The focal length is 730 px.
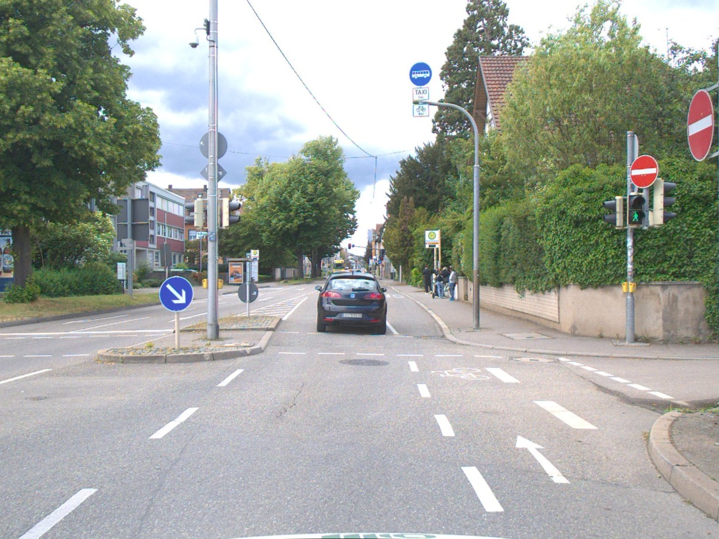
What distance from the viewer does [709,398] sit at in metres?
9.03

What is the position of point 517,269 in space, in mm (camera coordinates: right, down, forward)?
(4541, -12, 21056)

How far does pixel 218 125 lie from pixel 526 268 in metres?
9.10

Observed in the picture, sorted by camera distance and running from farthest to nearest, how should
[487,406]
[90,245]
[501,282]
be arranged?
[90,245], [501,282], [487,406]

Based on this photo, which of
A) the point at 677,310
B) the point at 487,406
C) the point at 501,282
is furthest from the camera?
the point at 501,282

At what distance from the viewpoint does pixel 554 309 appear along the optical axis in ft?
57.4

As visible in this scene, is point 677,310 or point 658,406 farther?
point 677,310

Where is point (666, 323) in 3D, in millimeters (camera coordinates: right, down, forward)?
(6119, 1020, 14658)

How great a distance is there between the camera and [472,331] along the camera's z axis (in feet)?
58.8

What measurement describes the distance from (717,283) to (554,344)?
3.40 m

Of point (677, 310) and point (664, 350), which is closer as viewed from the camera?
point (664, 350)

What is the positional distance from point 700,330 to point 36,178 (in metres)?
21.9

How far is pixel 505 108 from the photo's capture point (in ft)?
65.2

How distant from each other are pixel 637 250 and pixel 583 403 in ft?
24.0

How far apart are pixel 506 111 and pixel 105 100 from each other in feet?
51.6

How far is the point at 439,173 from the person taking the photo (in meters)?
76.7

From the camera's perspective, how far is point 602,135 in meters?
19.6

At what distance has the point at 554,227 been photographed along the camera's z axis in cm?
1620

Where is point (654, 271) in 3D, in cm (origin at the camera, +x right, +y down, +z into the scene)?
(595, 5, 1479)

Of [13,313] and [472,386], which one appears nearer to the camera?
[472,386]

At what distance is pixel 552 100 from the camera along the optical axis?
19.0 metres

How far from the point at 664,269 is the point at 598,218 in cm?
162

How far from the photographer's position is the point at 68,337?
1787 centimetres
